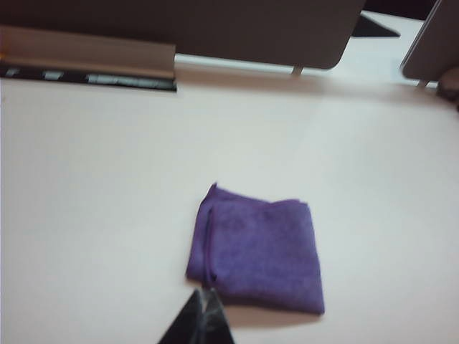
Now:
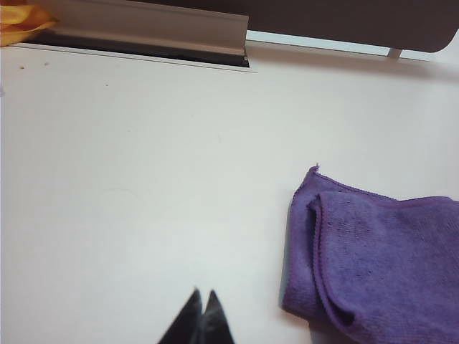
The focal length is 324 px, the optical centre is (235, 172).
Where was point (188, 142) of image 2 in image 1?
[126, 167]
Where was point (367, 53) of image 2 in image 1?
[276, 71]
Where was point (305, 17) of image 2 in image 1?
[222, 46]
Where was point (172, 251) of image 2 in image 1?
[117, 249]
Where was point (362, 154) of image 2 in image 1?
[254, 167]
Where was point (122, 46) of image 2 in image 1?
[65, 75]
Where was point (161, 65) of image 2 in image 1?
[101, 94]
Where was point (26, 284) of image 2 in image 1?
[23, 277]
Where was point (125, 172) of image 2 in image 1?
[79, 194]
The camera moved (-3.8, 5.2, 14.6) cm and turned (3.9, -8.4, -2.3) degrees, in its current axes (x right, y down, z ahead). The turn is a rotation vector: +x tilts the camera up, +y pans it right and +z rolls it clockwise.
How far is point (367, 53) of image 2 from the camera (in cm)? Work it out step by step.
Match in image 1: (276, 71)
Lens distortion: small
Corrected for the turn = (276, 71) rotated by (-3.9, 8.4, 2.3) degrees = (328, 95)
Disparity in y = 95 − 53 = 42 px
Pixels from centre = 95 − 172 = -77 px
Depth = (focal length × move down − pixels from centre × move ahead) / disparity = (324 × 5.2 − (-77) × 14.6) / 42 = (1684.8 − (-1124.2)) / 42 = 2809 / 42 = 66.9 cm
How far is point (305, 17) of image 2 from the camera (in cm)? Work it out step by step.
Match in image 1: (222, 46)
Lens distortion: small
Corrected for the turn = (222, 46) rotated by (-3.9, 8.4, 2.3) degrees = (274, 71)
Disparity in y = 71 − 17 = 54 px
Pixels from centre = 71 − 172 = -101 px
Depth = (focal length × move down − pixels from centre × move ahead) / disparity = (324 × 5.2 − (-101) × 14.6) / 54 = (1684.8 − (-1474.6)) / 54 = 3159.4 / 54 = 58.5 cm
